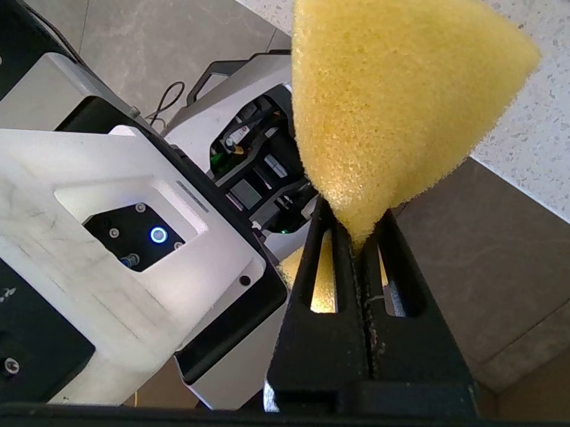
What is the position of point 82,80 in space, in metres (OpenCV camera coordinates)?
(-0.196, -0.130, 0.383)

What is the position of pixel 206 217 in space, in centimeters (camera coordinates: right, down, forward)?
(-7.4, 0.5, 36.6)

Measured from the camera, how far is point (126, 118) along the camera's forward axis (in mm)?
402

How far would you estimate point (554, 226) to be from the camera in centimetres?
109.9

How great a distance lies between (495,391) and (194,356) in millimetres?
1414

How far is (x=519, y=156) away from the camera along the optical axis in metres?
0.240

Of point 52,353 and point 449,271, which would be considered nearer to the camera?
point 52,353

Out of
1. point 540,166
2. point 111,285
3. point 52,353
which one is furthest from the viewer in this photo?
point 540,166

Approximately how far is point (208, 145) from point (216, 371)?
86.1 cm

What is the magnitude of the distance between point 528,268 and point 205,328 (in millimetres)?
1165

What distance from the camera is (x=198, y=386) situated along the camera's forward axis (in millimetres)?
408

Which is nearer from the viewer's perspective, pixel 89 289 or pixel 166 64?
pixel 89 289

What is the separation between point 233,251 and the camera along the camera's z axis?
0.352 meters

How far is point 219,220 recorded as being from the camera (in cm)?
38.5

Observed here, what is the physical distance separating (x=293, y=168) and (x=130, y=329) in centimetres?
93.3

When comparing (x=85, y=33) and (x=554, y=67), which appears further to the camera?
(x=85, y=33)

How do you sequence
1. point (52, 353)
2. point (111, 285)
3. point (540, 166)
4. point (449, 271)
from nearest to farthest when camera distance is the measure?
point (52, 353) → point (111, 285) → point (540, 166) → point (449, 271)

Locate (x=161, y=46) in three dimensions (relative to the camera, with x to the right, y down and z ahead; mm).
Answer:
(-446, -606, 1412)

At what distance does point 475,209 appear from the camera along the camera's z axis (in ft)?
3.805

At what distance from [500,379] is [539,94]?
1487mm

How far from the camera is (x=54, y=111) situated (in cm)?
38.3

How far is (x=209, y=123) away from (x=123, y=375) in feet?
3.353

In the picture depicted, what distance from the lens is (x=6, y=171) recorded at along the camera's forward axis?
0.617ft
